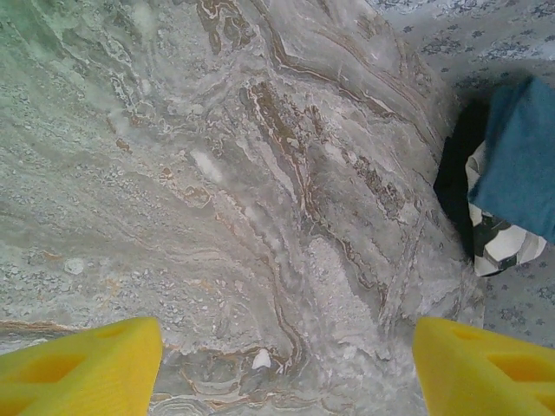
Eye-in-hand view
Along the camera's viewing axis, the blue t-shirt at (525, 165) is 48.4 centimetres out.
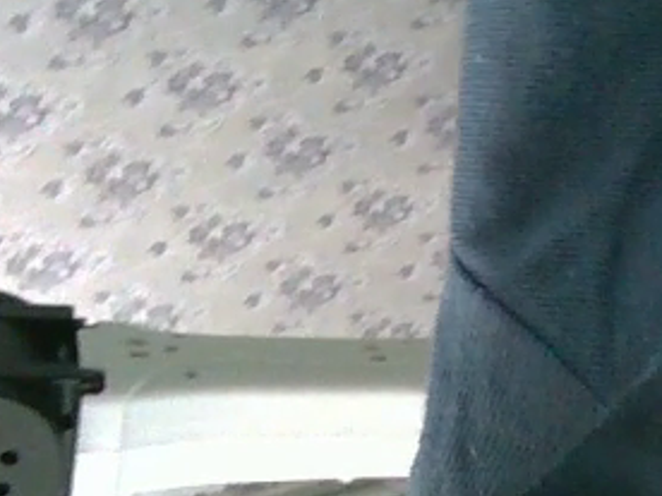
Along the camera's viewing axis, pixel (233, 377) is 38.6 centimetres out.
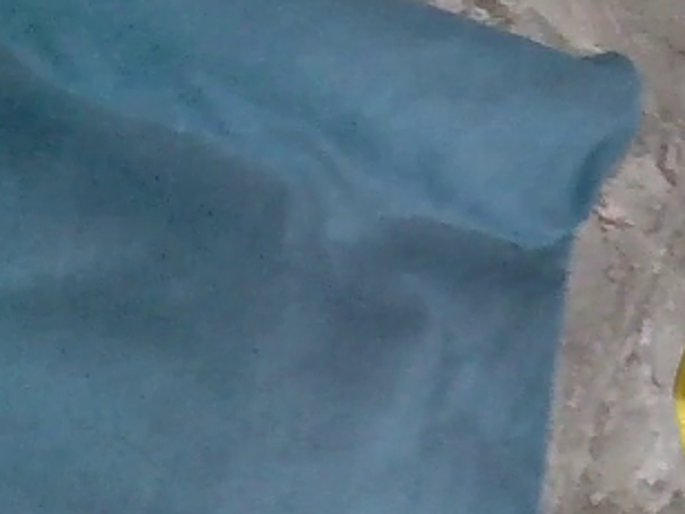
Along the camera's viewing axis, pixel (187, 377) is 18.5 centimetres out.
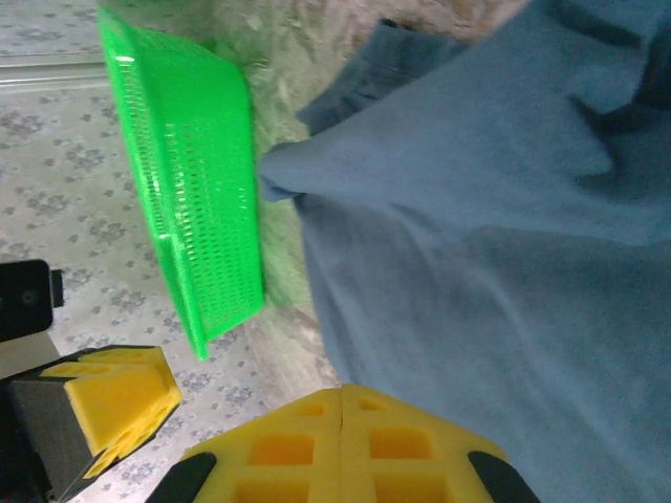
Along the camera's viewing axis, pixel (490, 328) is 14.2 centimetres out.
